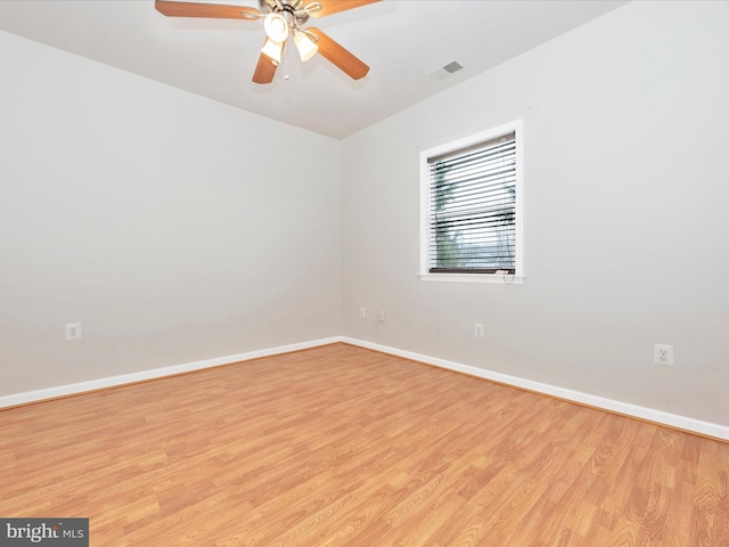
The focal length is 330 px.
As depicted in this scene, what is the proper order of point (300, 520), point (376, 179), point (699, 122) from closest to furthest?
1. point (300, 520)
2. point (699, 122)
3. point (376, 179)

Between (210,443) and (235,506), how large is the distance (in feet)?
1.98

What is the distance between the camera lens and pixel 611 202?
2.22 m

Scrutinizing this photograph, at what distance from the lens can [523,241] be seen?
8.67 ft

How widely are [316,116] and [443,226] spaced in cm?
188

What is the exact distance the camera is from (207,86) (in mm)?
3076

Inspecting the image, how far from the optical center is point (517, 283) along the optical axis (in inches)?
106

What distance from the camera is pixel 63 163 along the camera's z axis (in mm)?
2576

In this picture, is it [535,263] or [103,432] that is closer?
[103,432]

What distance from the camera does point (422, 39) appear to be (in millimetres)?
2465

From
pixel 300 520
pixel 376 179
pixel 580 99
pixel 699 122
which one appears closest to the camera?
pixel 300 520

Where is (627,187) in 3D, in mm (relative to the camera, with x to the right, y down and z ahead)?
(1710, -560, 2158)

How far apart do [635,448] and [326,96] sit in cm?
355

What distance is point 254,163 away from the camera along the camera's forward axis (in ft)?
11.9

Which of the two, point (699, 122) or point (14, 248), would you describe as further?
point (14, 248)

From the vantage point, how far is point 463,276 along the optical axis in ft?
10.1

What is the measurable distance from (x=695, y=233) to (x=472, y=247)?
1485 mm

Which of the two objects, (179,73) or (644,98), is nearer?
(644,98)

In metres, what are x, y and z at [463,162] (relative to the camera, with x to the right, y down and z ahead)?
(0.93, -1.05, 3.14)

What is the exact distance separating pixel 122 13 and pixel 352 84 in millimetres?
1727

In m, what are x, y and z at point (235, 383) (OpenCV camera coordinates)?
(-1.11, 0.94, 2.83)

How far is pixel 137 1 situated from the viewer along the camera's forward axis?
83.1 inches

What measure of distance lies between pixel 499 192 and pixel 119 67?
3390mm
